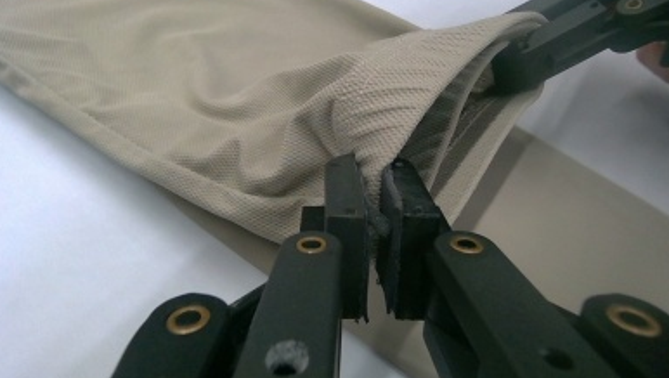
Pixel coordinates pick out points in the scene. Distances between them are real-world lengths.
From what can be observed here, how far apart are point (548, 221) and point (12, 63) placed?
0.270 m

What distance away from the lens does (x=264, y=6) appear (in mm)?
241

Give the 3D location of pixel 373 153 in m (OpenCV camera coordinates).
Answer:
(0.011, -0.010, 0.106)

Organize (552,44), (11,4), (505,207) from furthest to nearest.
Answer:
(11,4), (505,207), (552,44)

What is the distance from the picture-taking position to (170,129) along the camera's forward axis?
0.557 ft

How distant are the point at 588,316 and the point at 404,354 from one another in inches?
3.15

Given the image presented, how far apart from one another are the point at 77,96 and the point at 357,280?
6.75 inches

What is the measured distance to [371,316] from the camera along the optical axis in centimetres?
13.3

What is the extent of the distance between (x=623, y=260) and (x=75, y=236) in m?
0.224

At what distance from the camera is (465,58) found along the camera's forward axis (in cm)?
11.2

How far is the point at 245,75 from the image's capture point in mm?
199

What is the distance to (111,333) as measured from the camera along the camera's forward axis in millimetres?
120

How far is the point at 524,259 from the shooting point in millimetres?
159

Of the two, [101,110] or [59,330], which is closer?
[59,330]

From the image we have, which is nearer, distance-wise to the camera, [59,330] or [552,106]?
[59,330]

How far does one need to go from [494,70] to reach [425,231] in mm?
114

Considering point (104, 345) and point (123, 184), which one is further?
point (123, 184)

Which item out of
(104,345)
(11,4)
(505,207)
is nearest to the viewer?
(104,345)

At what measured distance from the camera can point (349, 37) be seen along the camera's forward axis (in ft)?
0.763

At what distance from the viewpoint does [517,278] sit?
64mm

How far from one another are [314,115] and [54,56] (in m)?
0.155

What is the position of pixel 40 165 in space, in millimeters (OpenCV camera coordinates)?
(-122, -10, 152)

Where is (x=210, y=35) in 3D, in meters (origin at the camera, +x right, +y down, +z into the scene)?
(-0.072, -0.089, 0.214)
